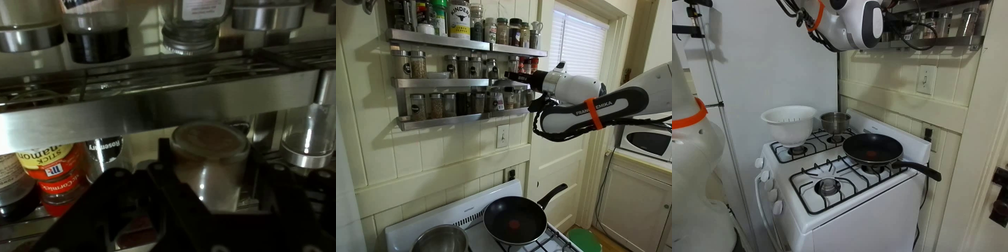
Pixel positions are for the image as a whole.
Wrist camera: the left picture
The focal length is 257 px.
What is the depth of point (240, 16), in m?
0.165
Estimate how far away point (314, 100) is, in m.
0.179
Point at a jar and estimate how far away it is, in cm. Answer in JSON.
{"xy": [209, 171], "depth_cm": 13.7}
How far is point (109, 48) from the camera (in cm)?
17.2
